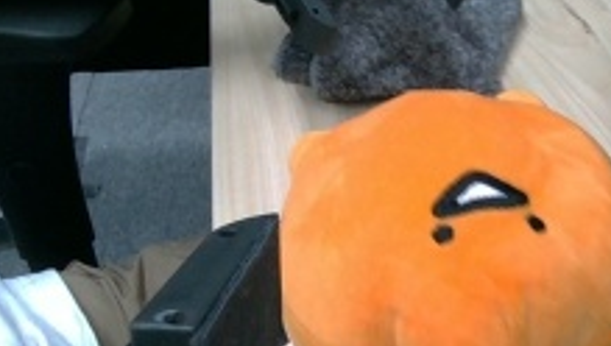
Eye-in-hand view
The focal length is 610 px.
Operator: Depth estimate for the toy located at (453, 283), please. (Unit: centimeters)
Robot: Around 15.3 cm
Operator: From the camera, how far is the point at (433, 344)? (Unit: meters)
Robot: Around 0.153 m
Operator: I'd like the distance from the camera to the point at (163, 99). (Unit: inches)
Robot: Around 65.4 in
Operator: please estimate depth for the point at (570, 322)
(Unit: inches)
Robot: Around 6.0 in
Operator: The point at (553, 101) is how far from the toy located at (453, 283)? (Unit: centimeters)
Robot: Around 24.0 cm
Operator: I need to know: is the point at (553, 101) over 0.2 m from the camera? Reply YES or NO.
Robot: YES
